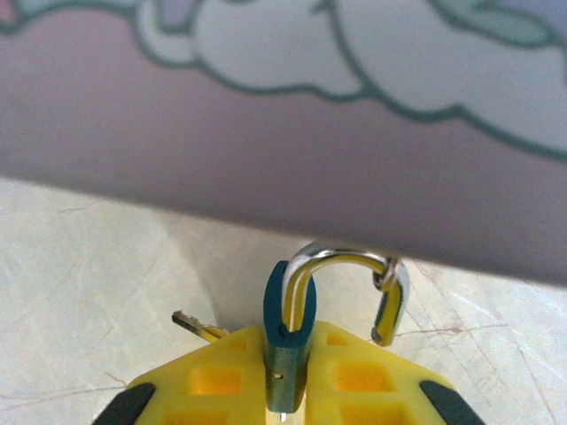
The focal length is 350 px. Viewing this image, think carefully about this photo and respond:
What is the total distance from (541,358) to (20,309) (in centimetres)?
15.1

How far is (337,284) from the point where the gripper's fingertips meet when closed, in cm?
2.2

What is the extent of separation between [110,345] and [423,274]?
0.303 feet

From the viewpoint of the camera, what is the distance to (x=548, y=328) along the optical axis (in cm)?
9.7

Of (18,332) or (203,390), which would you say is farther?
(18,332)

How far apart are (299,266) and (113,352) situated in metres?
0.072

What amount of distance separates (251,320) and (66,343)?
0.055m

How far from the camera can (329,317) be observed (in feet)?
0.325

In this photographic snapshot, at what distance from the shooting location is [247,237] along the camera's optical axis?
0.100 m

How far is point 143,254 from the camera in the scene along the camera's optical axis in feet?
0.330

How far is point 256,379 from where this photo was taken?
0.065m

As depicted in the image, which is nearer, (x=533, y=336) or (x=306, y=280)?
(x=306, y=280)

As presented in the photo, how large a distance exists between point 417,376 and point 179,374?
46 mm

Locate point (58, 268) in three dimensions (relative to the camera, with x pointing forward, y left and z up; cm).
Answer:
(10.1, 6.5, -1.6)

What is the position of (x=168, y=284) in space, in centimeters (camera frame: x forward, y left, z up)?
(10.0, 3.2, -2.1)

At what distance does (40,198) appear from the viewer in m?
0.102

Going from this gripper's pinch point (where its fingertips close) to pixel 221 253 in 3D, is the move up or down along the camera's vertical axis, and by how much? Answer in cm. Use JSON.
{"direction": "up", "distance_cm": 2.4}

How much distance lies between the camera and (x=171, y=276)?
10.0 cm

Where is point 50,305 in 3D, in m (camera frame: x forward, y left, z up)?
(0.101, 0.067, -0.027)

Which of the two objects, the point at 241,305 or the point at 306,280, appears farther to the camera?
the point at 241,305

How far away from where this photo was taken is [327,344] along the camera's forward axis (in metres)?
0.078

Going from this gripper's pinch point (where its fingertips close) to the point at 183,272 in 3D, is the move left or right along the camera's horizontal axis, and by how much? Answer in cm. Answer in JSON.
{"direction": "left", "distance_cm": 2.9}

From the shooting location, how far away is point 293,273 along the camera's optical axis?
0.201 ft

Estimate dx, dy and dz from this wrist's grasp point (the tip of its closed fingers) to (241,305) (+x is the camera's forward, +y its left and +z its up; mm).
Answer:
(7, 12, 9)

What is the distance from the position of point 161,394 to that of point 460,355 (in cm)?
8.1
